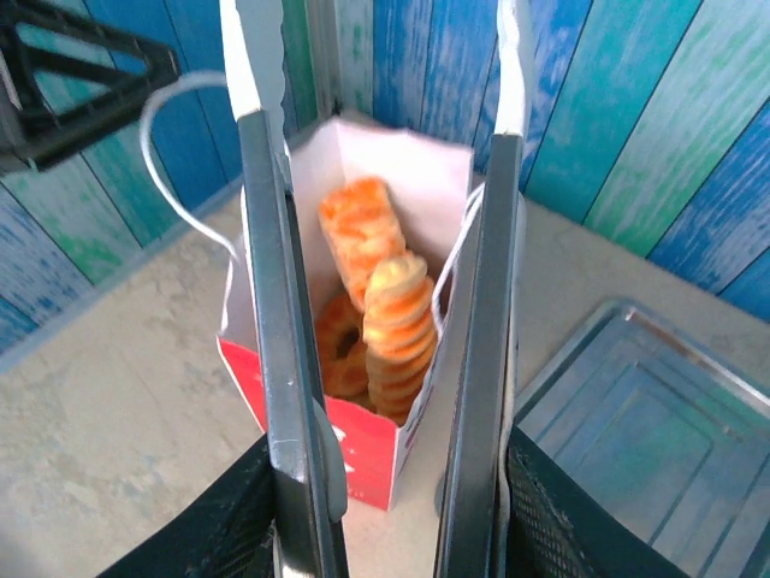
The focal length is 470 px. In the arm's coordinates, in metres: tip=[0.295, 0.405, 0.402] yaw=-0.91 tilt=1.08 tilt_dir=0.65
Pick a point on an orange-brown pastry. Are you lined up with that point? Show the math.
Orange-brown pastry: at (359, 223)
Going straight down, the gripper lands at: (385, 569)
Offset right in the picture ~ -0.022 m
Offset up in the picture ~ 0.221 m
Picture right, in the arm's axes = (cos(yaw), sin(yaw)) = (cos(-0.91), sin(-0.91)) = (0.614, -0.790)
Picture up, in the arm's axes = (-sin(yaw), cos(yaw)) = (0.790, 0.614)
Move = offset right * picture right + offset up * picture up = -0.022 * (0.614, -0.790) + 0.221 * (0.790, 0.614) = (0.161, 0.153) m
Goal = tip + move = (0.295, 0.405) + (0.161, 0.153) = (0.456, 0.558) m
Length of the move = sqrt(0.161**2 + 0.153**2) = 0.222 m
Lined up (within 0.02 m)? 0.222 >= 0.02, so no
